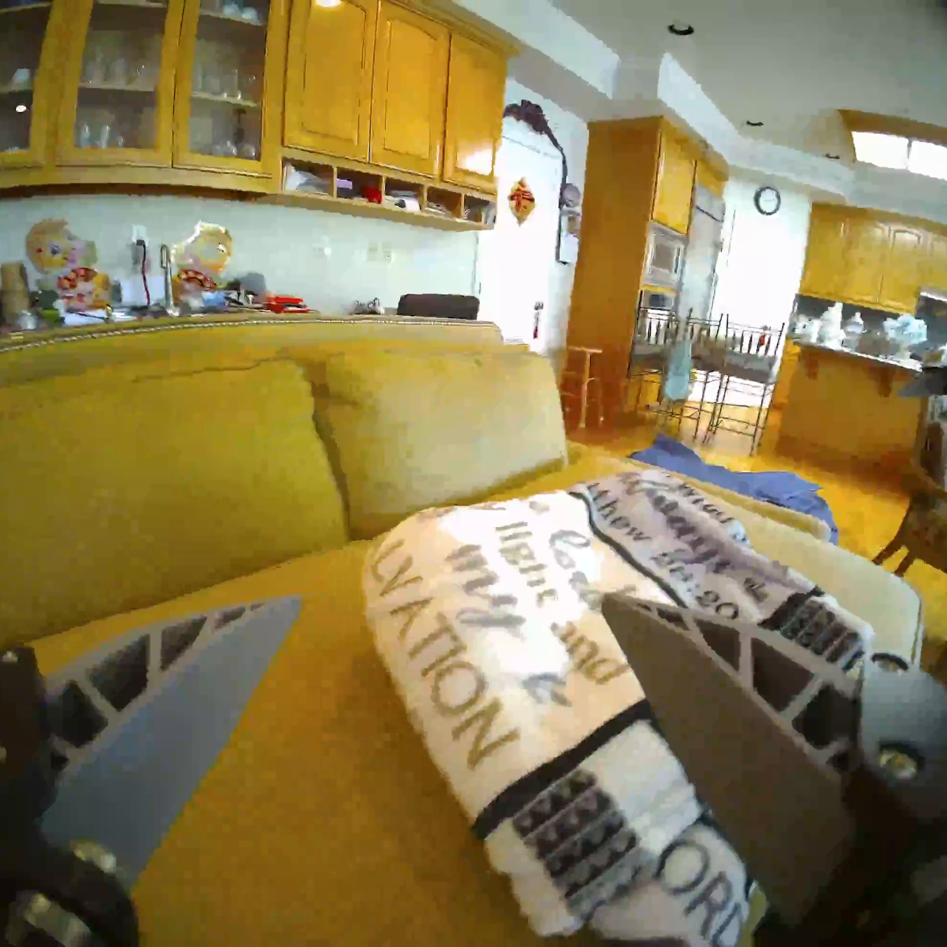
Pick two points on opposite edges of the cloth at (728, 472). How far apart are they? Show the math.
Actual size ≈ 118.5 cm
Edge pixels: (655, 441), (832, 516)
Apparent size = sqrt((832 - 655)^2 + (516 - 441)^2) = 192 px
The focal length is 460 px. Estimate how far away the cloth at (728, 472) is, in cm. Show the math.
Depth = focal length * actual size / apparent size = 460 * 118.5 / 192 = 283.9 cm
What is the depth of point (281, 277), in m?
2.197
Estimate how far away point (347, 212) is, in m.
2.229
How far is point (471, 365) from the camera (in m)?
0.929
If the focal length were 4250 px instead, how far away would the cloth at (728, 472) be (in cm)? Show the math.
Depth = focal length * actual size / apparent size = 4250 * 118.5 / 192 = 2623.0 cm
